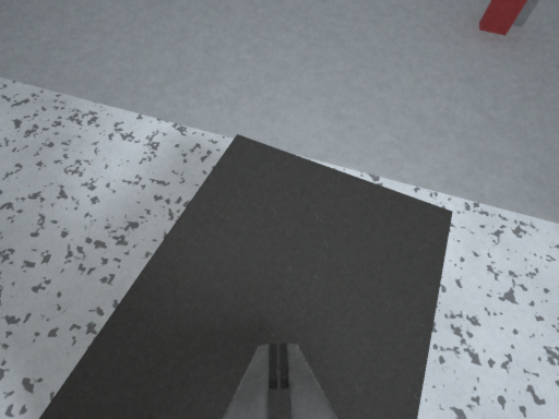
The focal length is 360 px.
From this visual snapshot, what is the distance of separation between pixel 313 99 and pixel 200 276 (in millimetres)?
1766

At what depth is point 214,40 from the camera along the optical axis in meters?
2.019

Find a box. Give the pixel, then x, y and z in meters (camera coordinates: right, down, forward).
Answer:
(277, 285), at (-0.001, 0.030, 0.144)

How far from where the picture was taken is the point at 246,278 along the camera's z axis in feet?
0.473

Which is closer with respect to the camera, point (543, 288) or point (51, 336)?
point (51, 336)

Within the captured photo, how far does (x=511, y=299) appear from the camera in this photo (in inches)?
9.97

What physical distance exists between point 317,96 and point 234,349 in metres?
1.810

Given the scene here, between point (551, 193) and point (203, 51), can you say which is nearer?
point (551, 193)

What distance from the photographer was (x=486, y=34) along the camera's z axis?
2256mm

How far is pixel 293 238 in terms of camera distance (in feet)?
0.511

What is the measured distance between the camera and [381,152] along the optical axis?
1631 millimetres

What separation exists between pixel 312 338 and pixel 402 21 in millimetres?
2594

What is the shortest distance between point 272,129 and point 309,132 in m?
0.174

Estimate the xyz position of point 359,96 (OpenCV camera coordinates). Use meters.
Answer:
(0.413, -0.581, 1.837)

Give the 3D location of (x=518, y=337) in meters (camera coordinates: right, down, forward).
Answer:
(0.159, 0.086, 0.238)

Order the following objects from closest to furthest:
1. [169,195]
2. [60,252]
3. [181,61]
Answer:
[60,252] < [169,195] < [181,61]

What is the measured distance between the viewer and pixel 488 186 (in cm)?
156.3

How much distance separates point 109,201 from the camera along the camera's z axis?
27.5 cm
